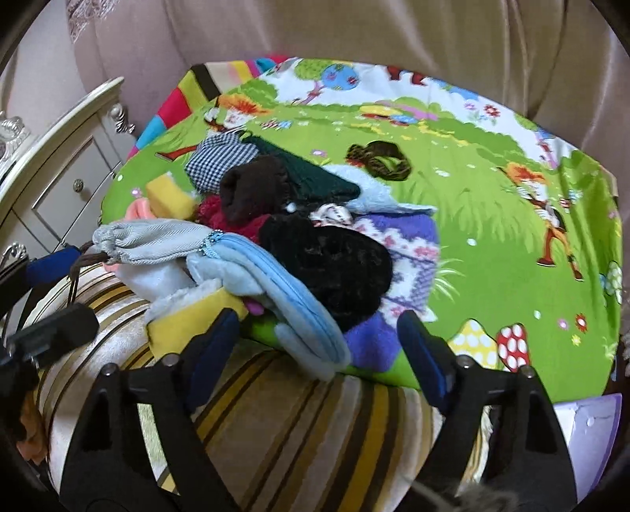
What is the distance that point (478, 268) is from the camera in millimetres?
218

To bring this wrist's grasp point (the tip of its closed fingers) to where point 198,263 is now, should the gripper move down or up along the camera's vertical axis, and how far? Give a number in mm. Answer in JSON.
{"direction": "up", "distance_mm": 25}

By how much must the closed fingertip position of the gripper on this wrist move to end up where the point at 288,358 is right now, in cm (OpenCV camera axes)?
(-2.4, 4.9, 3.8)

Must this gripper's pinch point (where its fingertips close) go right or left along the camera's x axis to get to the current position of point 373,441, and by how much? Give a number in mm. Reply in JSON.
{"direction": "right", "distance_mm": 30}

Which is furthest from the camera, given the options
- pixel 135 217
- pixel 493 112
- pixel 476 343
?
pixel 493 112

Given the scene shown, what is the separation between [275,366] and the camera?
0.15 metres

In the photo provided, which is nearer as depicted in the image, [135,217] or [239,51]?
[135,217]

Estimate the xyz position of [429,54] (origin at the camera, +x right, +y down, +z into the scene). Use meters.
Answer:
(0.260, -0.444, 0.388)

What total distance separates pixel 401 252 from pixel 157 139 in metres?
0.42

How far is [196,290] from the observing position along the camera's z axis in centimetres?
12.6

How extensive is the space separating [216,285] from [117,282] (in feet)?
0.50

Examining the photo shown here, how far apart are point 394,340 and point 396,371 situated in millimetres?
31

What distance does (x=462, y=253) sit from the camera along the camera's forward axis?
23.0 centimetres

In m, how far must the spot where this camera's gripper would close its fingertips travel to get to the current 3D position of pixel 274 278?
0.03

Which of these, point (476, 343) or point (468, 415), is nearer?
point (468, 415)

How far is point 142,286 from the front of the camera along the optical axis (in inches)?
6.05

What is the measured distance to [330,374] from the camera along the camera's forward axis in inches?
4.98

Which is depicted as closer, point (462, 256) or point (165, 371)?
point (165, 371)

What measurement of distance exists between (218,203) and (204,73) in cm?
39.1

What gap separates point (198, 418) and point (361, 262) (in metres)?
0.13

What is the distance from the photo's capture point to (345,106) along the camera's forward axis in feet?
1.52

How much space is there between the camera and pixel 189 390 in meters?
0.06

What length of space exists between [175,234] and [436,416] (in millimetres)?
221

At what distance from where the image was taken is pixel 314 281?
0.413ft

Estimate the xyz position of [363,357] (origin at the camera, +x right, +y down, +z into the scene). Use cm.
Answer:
(3.3, 8.2, 16.3)

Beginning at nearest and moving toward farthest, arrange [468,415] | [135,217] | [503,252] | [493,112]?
1. [468,415]
2. [135,217]
3. [503,252]
4. [493,112]

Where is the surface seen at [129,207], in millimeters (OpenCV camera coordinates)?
(-216, -43, 214)
